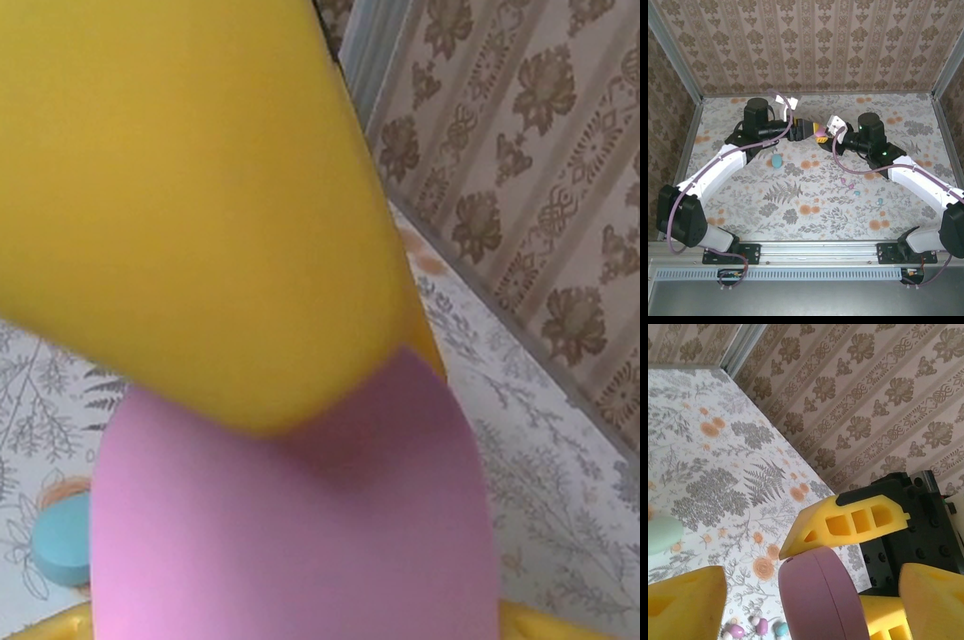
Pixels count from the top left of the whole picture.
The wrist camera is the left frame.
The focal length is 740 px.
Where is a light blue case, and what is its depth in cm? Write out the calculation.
Pixel: (65, 541)
Opposite edges: (58, 499), (60, 584)
Size in pixels = √((60 − 58)² + (584 − 499)²) = 85 px
Real size ≈ 4.1 cm
Depth = focal length × real size / size in pixels = 740 × 4.1 / 85 = 35.7 cm
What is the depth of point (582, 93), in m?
0.58
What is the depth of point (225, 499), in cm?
6.9
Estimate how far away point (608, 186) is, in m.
0.57
